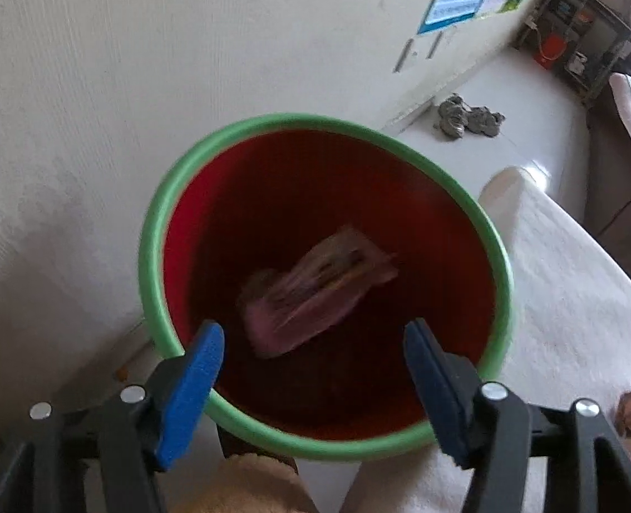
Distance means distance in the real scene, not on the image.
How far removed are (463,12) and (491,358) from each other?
84.1cm

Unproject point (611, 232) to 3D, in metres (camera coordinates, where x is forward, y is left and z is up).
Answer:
(0.741, -0.890, 0.057)

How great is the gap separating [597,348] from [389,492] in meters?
0.255

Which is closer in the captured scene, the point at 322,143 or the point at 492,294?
the point at 492,294

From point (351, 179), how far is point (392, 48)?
15.60 inches

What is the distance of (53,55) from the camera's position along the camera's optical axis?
13.9cm

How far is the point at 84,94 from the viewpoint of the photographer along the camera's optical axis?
0.602 feet

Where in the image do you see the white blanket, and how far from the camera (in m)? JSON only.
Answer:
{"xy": [567, 278], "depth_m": 0.278}

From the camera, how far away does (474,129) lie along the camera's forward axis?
1.054 m

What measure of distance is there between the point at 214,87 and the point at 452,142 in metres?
0.922

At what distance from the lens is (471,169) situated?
0.970 metres

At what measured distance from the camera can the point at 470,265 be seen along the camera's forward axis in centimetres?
23.9

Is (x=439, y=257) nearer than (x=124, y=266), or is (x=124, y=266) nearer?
(x=439, y=257)

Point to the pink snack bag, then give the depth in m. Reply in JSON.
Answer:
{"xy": [318, 295], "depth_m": 0.285}

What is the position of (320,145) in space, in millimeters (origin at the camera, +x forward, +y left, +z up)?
(264, -4, 89)

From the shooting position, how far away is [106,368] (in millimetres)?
503

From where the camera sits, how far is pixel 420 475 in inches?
7.07

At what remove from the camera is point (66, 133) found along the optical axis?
19.3 cm

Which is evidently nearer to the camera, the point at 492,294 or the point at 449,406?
the point at 449,406
